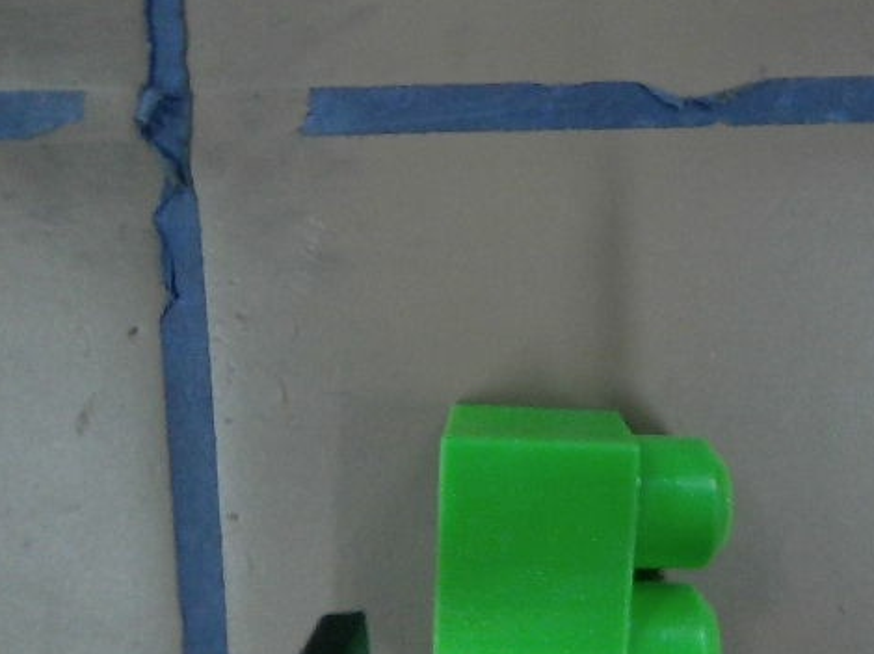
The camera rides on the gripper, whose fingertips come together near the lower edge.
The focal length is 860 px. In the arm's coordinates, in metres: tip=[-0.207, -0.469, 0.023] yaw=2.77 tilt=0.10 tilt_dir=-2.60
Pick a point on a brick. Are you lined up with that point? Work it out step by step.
Brick: pixel (540, 606)
Where the gripper would land: (624, 620)
Gap right in the picture ≈ -0.016 m
Gap up in the picture ≈ 0.003 m
Picture right, in the arm's axes = (cos(yaw), sin(yaw)) = (cos(2.77), sin(2.77)) = (-0.932, 0.363)
Picture up, in the arm's axes = (-sin(yaw), cos(yaw)) = (-0.363, -0.932)
Move = gap right × picture right + gap up × picture up = -0.016 × (-0.932, 0.363) + 0.003 × (-0.363, -0.932) = (0.014, -0.009) m
Goal = tip + move = (-0.207, -0.469) + (0.014, -0.009) = (-0.193, -0.478) m
Length of the move = √(0.014² + (-0.009)²) = 0.017 m
Lined up (within 0.02 m)? 0.017 < 0.02, so yes
